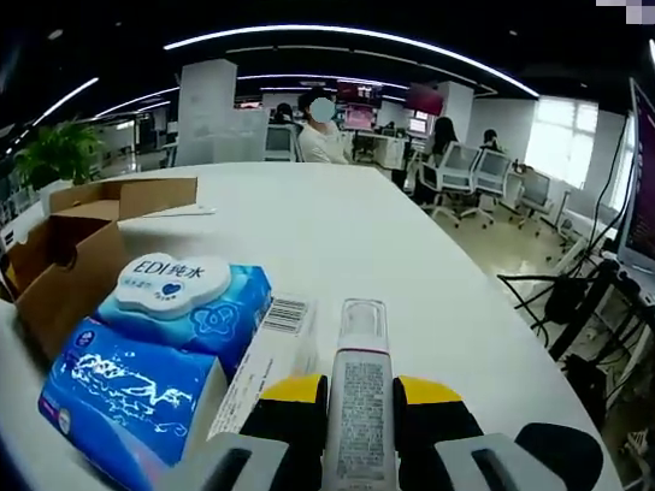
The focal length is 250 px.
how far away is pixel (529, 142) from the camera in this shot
143.5 inches

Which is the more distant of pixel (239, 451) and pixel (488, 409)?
pixel (488, 409)

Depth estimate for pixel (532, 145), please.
139.9 inches

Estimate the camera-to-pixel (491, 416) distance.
7.3 inches

